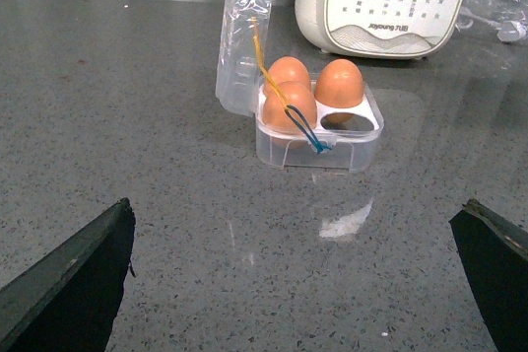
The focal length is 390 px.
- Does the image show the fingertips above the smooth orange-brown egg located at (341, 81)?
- No.
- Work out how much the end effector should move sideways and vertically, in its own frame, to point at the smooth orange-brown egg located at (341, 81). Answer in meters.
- 0.060 m to the right; 0.058 m down.
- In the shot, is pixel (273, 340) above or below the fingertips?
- Below.
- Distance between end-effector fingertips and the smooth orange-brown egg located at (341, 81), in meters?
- About 0.242 m.
